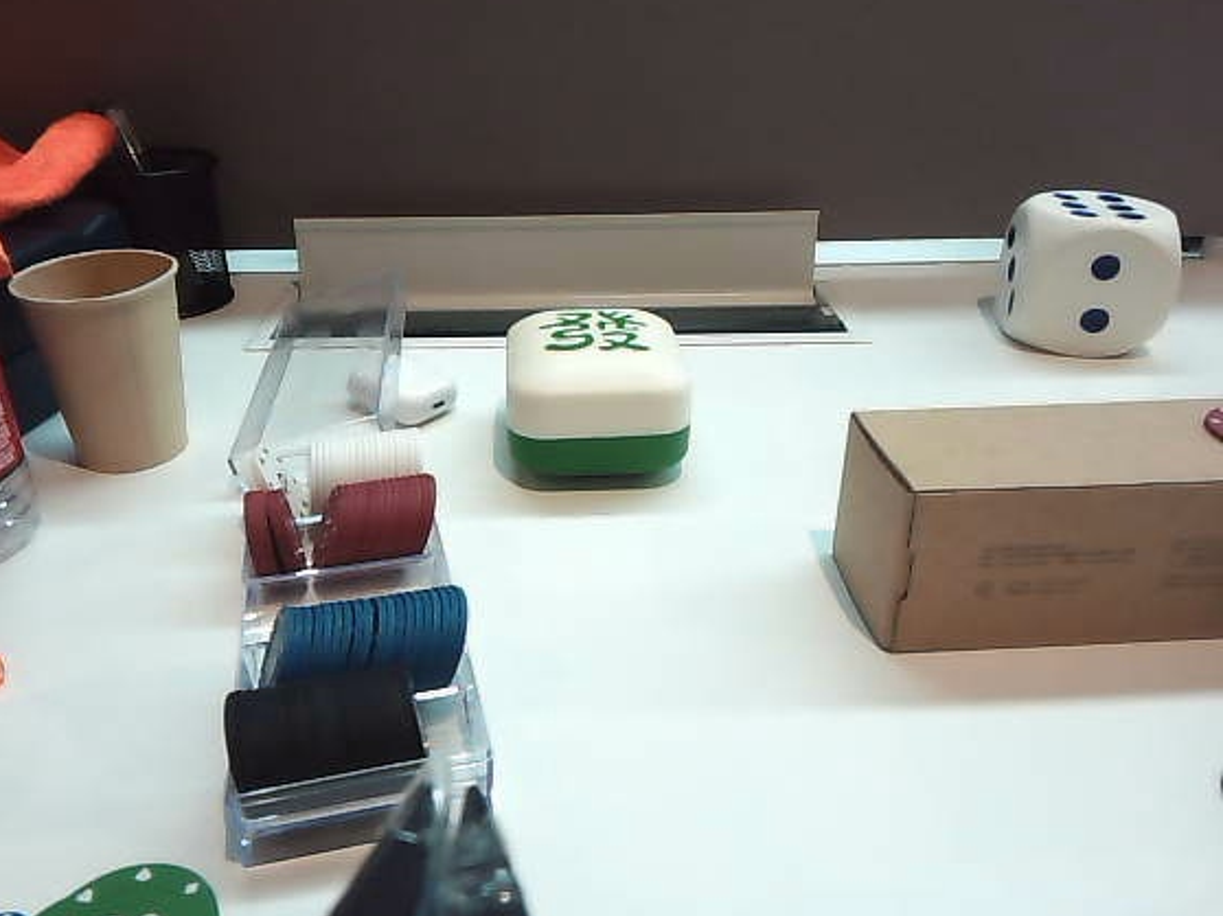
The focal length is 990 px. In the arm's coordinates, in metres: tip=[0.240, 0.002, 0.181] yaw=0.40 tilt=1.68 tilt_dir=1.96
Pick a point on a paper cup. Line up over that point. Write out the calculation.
Paper cup: pixel (101, 358)
Where the gripper would land: below the image
Error right in the image ≈ -0.200 m
Error up in the image ≈ 0.366 m
Image right, in the arm's axes = (cos(yaw), sin(yaw)) = (cos(0.40), sin(0.40)) = (0.921, 0.389)
Image up, in the arm's axes = (-sin(yaw), cos(yaw)) = (-0.389, 0.921)
Move = error right * image right + error up * image up = -0.200 * (0.921, 0.389) + 0.366 * (-0.389, 0.921) = (-0.327, 0.259) m
Goal = tip + move = (0.240, 0.002) + (-0.327, 0.259) = (-0.087, 0.261) m
Length of the move = sqrt((-0.327)^2 + 0.259^2) = 0.417 m
Lined up before the move (within 0.02 m)? 0.417 >= 0.02, so no
